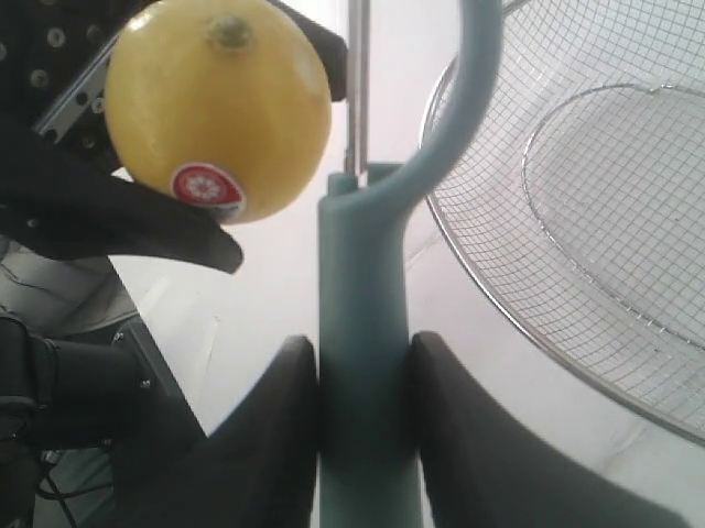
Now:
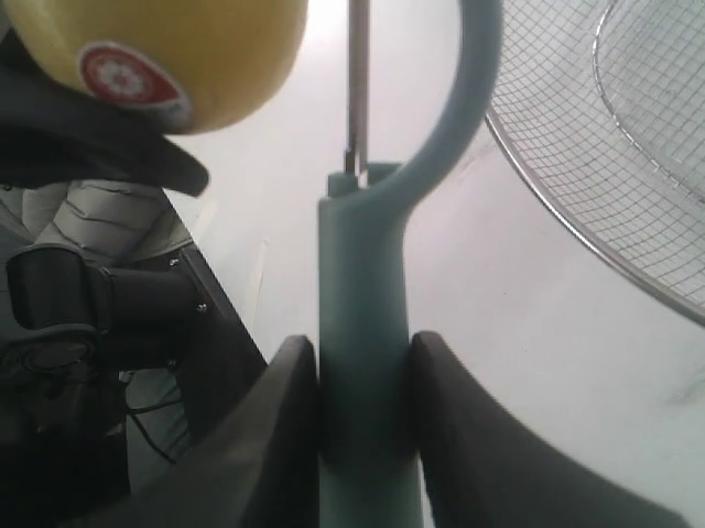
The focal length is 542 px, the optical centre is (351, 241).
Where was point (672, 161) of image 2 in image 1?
[587, 261]
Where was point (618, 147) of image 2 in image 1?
[543, 247]
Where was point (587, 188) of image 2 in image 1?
[519, 280]
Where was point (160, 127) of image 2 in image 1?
[219, 220]
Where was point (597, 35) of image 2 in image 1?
[525, 154]
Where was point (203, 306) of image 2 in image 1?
[146, 382]
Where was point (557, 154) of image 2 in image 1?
[494, 250]
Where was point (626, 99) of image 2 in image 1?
[549, 207]
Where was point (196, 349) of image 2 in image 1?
[135, 427]
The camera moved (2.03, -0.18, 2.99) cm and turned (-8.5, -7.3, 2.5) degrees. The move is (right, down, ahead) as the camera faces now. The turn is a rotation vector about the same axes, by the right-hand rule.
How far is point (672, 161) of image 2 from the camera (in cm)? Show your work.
Match in image 1: (587, 261)
Lens distortion: small
Corrected for the turn = (587, 261) rotated by (8.5, 7.3, -2.5) degrees = (676, 166)
Disparity in y = 166 - 161 = 5 px, too small to triangulate
Depth ≈ 28.1 cm
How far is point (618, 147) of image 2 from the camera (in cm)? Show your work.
Match in image 1: (543, 247)
Lens distortion: small
Corrected for the turn = (543, 247) rotated by (8.5, 7.3, -2.5) degrees = (626, 153)
Disparity in x = 626 - 618 = 8 px, too small to triangulate
Depth ≈ 29.9 cm
